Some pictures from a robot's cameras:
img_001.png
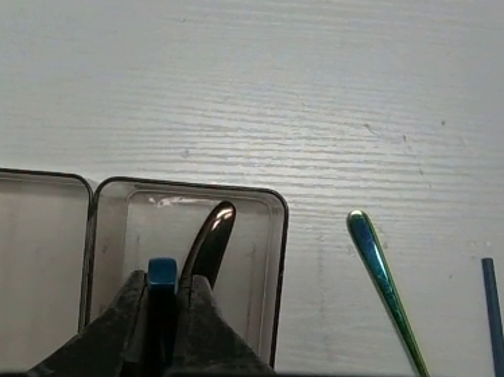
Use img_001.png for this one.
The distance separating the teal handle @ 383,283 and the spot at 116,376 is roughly twenty-one centimetres.
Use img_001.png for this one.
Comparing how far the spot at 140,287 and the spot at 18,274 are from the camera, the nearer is the spot at 140,287.
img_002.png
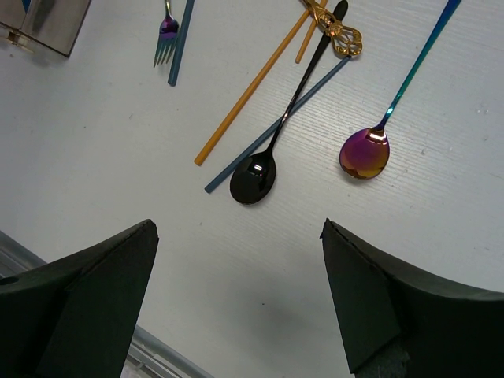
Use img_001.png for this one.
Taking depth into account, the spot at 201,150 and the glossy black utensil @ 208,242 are five centimetres apart.
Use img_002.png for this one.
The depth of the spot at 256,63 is thirty-one centimetres.
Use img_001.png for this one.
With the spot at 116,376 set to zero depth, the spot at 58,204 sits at nineteen centimetres.
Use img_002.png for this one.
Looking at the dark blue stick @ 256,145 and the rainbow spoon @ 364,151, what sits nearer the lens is the rainbow spoon.
